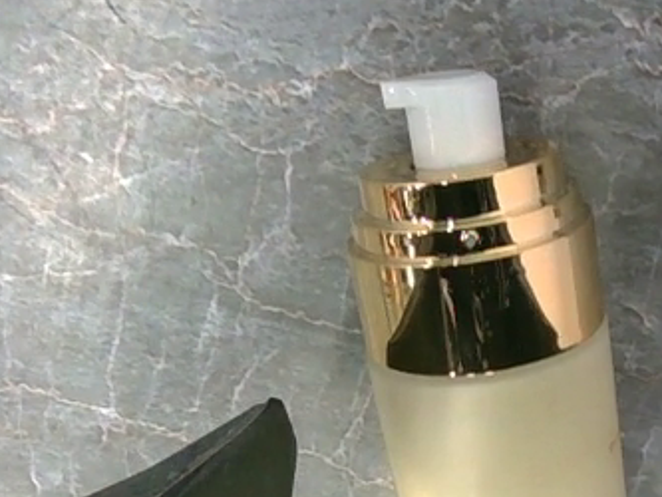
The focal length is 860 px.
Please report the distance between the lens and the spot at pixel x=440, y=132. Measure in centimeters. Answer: 14.2 cm
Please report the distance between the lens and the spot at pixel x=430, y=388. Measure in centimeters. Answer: 14.1 cm
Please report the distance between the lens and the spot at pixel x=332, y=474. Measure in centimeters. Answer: 18.5 cm
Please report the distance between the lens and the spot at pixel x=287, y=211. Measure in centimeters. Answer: 17.0 cm
